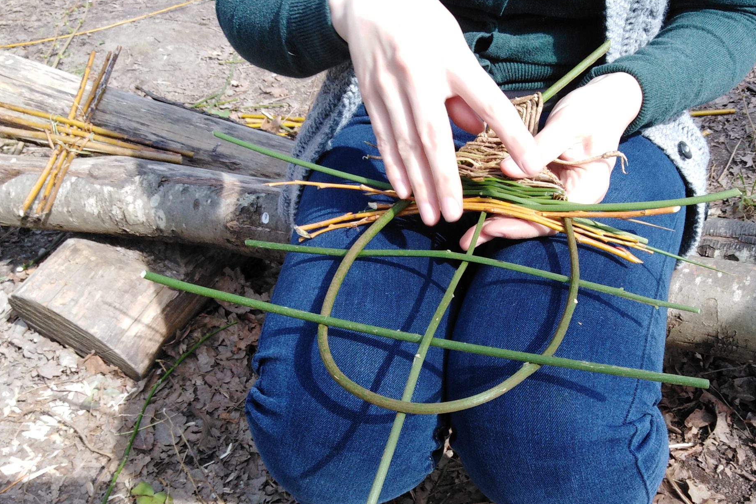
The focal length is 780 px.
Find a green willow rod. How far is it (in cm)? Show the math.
Position in the image: (416, 339)
Edges: (146, 275), (708, 385)
Apparent span = sqrt((708 - 146)^2 + (385 - 275)^2) = 573 px
Real span: about 37.0 cm
Depth = focal length * real span / apparent span = 780 * 37.0 / 573 = 50.4 cm
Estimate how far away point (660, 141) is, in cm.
69.4
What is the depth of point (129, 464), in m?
0.906
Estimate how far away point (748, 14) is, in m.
0.710
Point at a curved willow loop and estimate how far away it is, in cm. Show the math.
Position in the image: (445, 403)
Edges: (318, 340), (569, 323)
Apparent span = sqrt((569 - 318)^2 + (340 - 323)^2) = 252 px
Real span: about 16.0 cm
Depth = focal length * real span / apparent span = 780 * 16.0 / 252 = 49.5 cm
